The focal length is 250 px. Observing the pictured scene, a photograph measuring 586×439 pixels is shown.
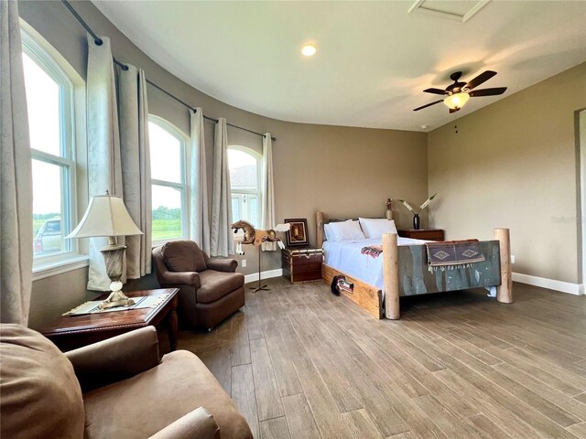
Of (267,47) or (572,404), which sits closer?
(572,404)

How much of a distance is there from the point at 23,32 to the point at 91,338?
6.55ft

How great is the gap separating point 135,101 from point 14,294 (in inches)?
71.8

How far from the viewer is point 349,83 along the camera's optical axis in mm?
3443

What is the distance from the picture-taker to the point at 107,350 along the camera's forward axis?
111 cm

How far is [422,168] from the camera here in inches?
223

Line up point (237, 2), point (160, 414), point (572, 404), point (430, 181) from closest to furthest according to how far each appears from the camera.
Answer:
point (160, 414) → point (572, 404) → point (237, 2) → point (430, 181)

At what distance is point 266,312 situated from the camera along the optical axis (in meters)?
2.97

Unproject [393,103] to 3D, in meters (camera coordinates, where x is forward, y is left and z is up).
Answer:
(4.12, -1.68, 1.94)

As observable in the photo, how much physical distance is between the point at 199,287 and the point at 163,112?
2.13 m

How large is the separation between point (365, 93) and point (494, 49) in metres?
1.52

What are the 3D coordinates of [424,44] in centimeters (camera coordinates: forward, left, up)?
(267, -142, 190)

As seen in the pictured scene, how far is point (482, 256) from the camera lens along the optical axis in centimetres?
304

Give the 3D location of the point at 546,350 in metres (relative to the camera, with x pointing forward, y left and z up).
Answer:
(2.01, -2.07, -1.08)

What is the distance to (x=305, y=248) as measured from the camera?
449cm

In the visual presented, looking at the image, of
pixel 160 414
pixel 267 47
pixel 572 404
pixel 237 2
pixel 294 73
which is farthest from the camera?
pixel 294 73

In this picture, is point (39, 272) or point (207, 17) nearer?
point (39, 272)

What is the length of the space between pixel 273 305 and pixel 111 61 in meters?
2.97

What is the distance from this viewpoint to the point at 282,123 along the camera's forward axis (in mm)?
4730

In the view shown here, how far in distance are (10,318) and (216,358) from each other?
1311 mm

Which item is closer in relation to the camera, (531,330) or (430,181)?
(531,330)

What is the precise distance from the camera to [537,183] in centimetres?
372

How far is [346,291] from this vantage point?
3.36 m
